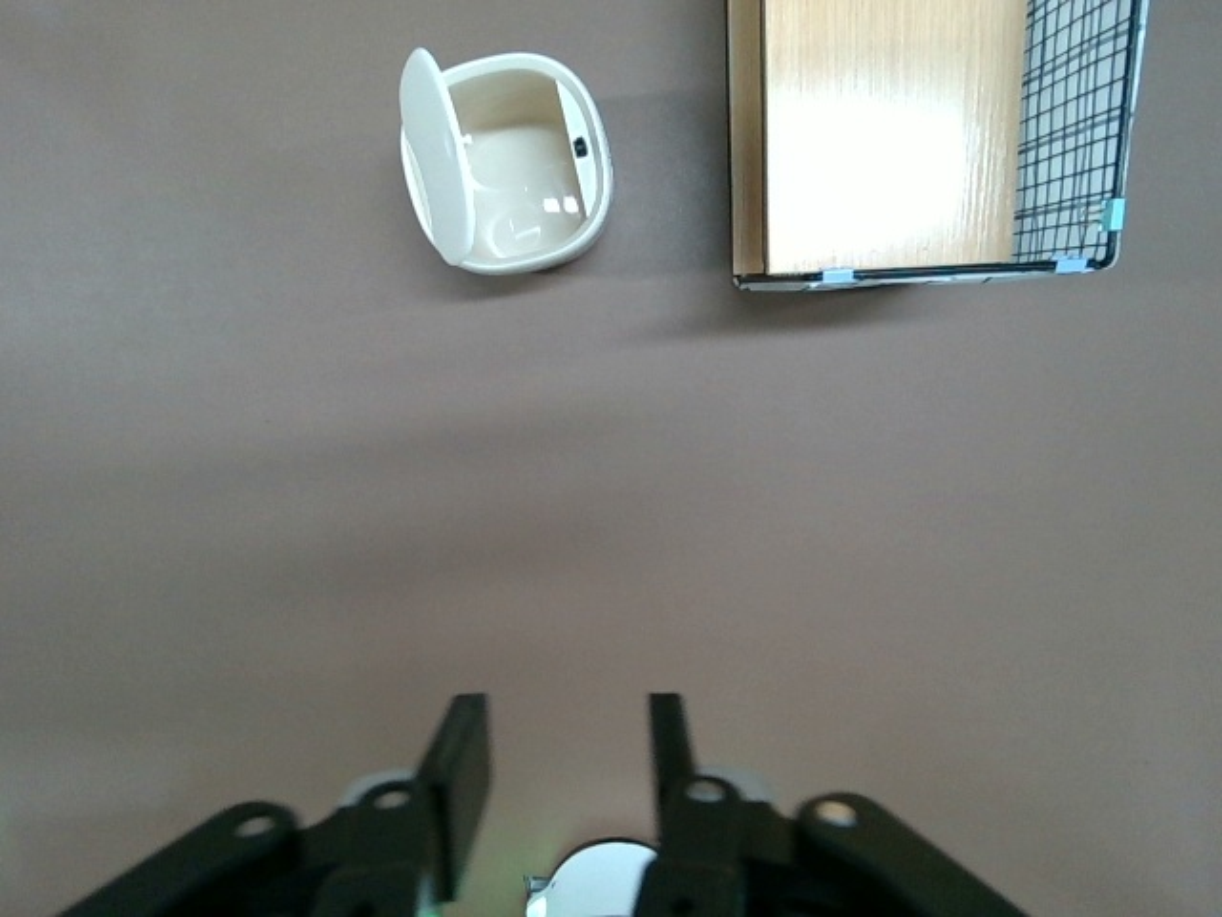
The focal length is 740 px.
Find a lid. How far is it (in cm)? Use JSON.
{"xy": [426, 106], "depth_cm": 42.6}
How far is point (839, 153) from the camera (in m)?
0.448
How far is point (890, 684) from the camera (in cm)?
70.9
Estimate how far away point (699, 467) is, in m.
0.662
